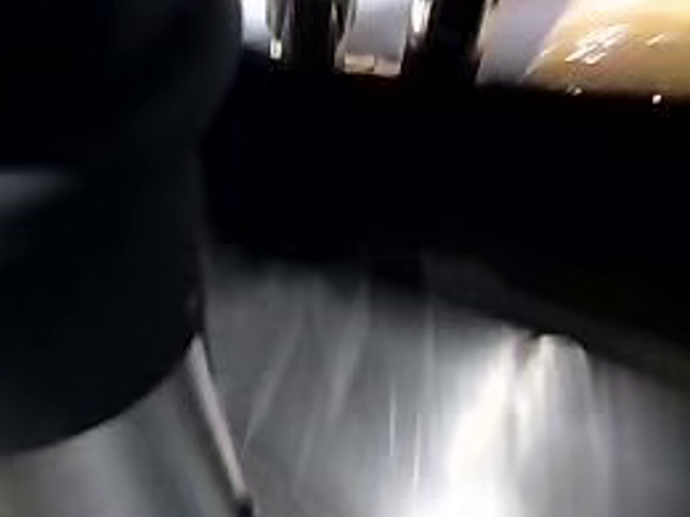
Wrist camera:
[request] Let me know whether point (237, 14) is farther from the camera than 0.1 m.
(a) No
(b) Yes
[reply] (a)
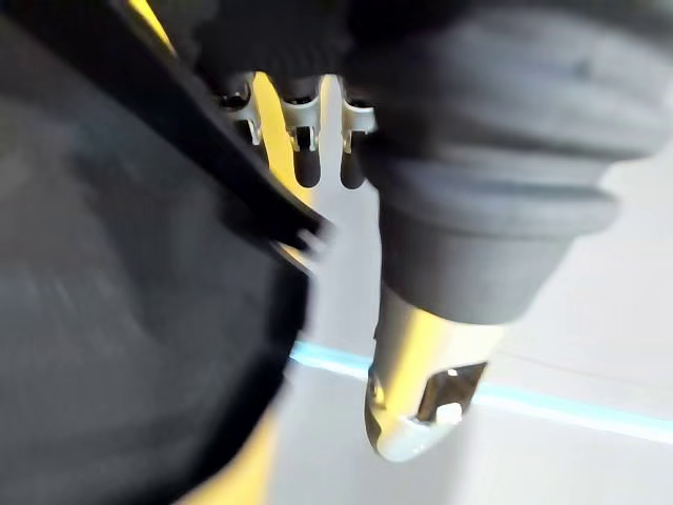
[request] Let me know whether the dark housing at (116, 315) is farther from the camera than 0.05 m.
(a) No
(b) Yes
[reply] (b)
